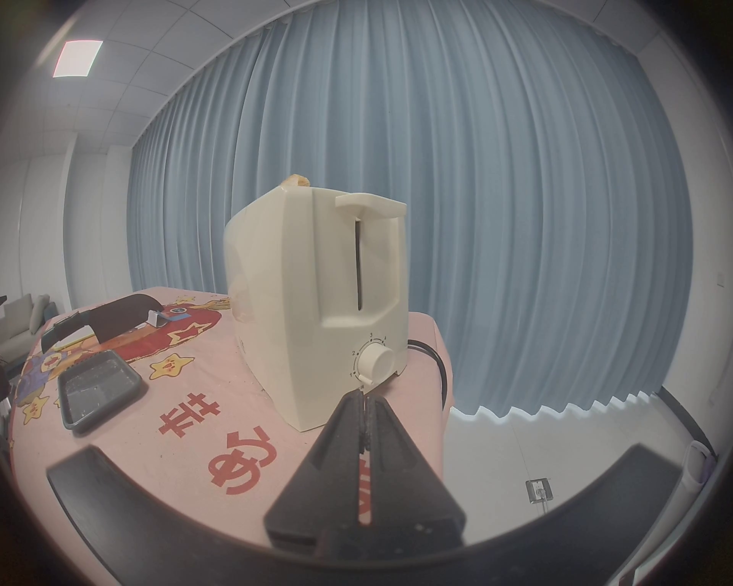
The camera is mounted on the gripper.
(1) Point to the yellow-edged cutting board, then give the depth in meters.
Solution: Not in frame
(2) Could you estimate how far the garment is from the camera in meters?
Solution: No garment in view
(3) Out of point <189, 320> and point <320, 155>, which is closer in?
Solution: point <189, 320>
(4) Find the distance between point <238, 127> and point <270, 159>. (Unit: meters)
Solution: 0.437
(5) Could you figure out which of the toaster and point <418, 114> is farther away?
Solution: point <418, 114>
